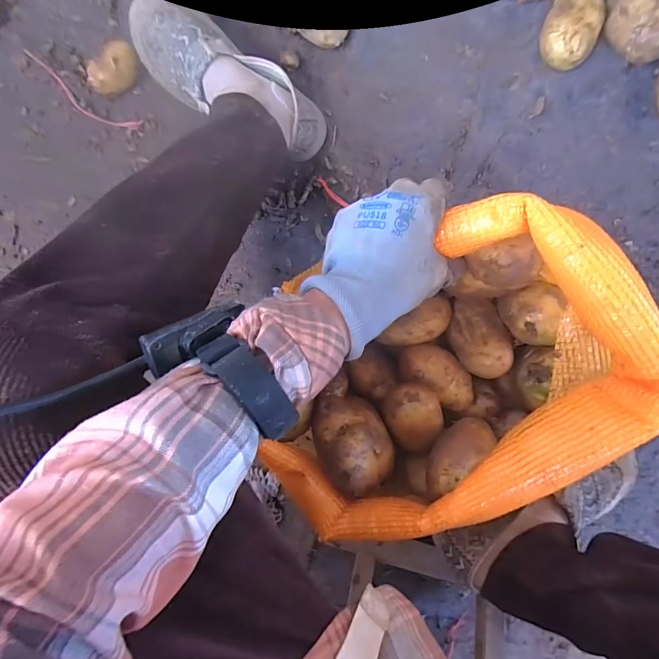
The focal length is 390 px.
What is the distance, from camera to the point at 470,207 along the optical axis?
273 millimetres

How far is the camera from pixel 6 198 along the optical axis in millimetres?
559

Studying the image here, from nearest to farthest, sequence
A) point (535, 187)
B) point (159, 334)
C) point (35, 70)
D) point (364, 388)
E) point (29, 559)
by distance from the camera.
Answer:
1. point (29, 559)
2. point (159, 334)
3. point (364, 388)
4. point (535, 187)
5. point (35, 70)

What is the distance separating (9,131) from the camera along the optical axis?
559 millimetres

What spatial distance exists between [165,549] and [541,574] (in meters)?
0.36

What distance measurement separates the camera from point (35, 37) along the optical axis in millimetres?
552

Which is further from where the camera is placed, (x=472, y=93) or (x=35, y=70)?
(x=35, y=70)

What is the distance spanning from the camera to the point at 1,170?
0.56 metres

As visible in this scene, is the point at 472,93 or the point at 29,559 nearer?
the point at 29,559

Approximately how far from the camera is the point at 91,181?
0.55 m

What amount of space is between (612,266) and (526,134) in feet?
1.02

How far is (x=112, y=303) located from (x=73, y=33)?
0.55 meters

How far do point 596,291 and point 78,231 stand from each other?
0.35m

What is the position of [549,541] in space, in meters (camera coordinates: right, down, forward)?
(0.213, 0.205, 0.372)

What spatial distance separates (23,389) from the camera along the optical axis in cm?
20.1

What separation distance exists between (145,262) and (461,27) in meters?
0.48

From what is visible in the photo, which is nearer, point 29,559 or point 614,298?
point 29,559

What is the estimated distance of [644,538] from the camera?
0.47 m

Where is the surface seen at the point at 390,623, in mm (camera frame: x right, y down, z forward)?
(42, 202, 266)

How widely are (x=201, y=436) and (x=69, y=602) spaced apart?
7.6 cm

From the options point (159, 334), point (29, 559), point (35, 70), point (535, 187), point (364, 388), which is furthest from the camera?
point (35, 70)

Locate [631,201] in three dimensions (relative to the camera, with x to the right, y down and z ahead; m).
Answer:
(0.357, -0.151, 0.456)

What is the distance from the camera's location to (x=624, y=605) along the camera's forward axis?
330 mm
